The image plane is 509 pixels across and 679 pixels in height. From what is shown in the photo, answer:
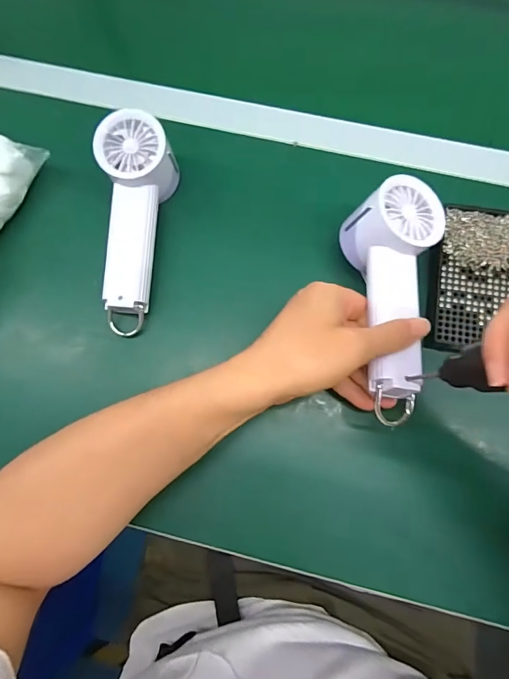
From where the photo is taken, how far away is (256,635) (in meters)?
0.36

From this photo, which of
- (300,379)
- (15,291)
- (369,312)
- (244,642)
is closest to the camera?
(300,379)

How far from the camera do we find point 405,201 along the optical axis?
0.32 metres

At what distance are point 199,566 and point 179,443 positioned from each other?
0.26 metres

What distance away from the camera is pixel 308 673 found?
32.6cm

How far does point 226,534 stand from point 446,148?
1.450 feet

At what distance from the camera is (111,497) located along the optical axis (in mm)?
277

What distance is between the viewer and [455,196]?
410 millimetres

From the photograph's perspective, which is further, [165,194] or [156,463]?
[165,194]

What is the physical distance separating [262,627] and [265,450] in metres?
0.17

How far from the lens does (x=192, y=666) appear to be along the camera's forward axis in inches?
12.44

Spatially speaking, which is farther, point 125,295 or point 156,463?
point 125,295

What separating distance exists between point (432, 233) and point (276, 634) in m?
0.38

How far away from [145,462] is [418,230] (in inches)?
10.79

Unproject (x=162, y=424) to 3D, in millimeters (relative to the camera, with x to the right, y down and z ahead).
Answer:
(-64, 59, 272)

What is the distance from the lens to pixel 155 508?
1.051ft

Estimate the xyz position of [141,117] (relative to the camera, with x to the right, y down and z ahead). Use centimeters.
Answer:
(-10.0, -19.6, 34.7)

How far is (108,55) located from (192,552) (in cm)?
107.8

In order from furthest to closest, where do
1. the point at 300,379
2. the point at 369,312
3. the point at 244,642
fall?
the point at 244,642
the point at 369,312
the point at 300,379

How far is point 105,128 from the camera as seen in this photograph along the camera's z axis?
34.2 centimetres

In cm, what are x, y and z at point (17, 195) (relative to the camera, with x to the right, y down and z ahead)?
(-23.3, -14.1, 38.6)

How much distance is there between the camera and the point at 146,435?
0.890 feet

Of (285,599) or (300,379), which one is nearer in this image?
(300,379)
